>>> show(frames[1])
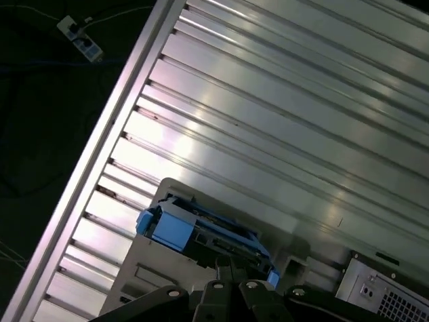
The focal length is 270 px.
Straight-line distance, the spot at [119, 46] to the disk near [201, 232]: 121.9 cm.
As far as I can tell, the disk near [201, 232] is 20.7 cm from the camera.
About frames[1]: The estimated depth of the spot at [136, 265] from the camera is 34.0 cm.
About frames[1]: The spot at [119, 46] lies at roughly 120.2 cm from the camera.
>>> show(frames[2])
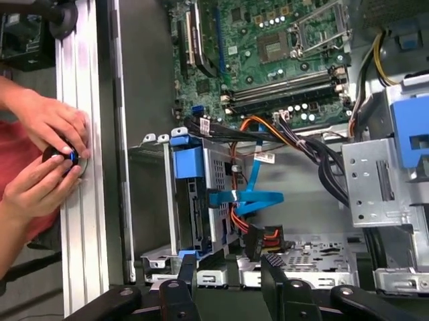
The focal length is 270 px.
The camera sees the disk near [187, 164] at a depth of 24.8 cm.
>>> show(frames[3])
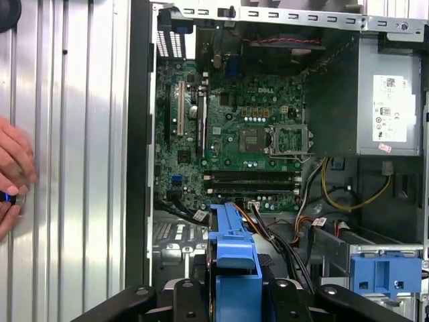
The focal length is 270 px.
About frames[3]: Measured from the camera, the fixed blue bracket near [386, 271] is 30.1 cm away.
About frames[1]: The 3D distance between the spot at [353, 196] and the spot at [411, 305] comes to 14.2 cm.
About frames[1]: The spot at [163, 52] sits 37.2 cm from the camera.
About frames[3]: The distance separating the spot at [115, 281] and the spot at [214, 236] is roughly 36.7 cm.
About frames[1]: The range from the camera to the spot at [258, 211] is 36.4 cm.
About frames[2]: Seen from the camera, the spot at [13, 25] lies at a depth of 174.7 cm.
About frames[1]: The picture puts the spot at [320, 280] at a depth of 36.1 cm.
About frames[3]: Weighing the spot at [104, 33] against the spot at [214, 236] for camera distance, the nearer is the spot at [214, 236].
